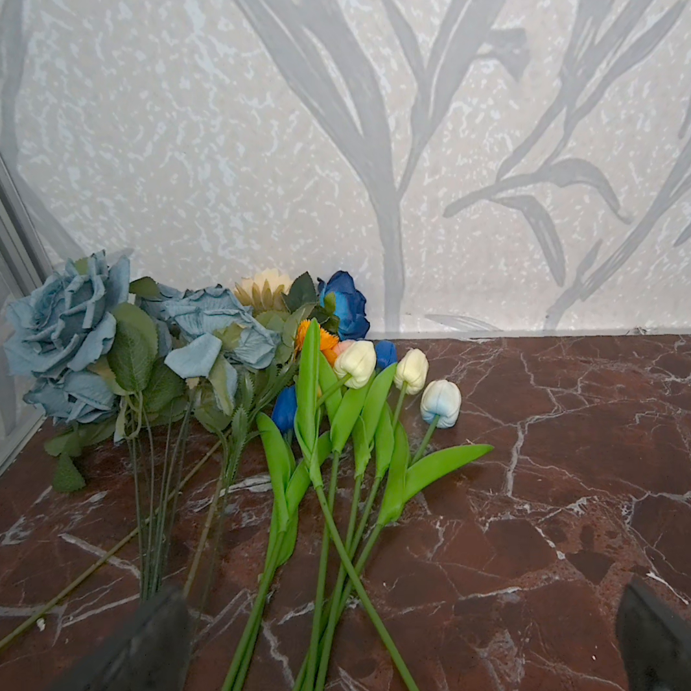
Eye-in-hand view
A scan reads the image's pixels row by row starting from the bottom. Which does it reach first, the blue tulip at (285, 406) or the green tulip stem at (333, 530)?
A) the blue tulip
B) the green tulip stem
B) the green tulip stem

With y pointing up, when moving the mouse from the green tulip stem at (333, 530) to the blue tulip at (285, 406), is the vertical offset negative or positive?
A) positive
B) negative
A) positive

